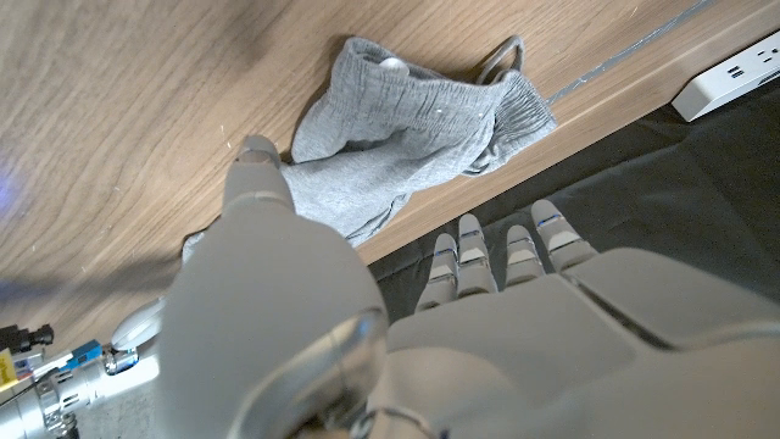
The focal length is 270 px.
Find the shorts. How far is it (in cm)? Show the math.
Position in the image: (408, 128)
Opposite edges: (361, 38), (440, 183)
Span in the image = √((440 - 361)² + (183 - 38)²) = 165 px
Physical span ≈ 13.2 cm
Distance from the camera = focal length × physical span / span in the image = 270 × 13.2 / 165 = 21.6 cm
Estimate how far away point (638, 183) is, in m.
0.48
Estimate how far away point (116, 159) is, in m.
0.19
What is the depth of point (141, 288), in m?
0.37
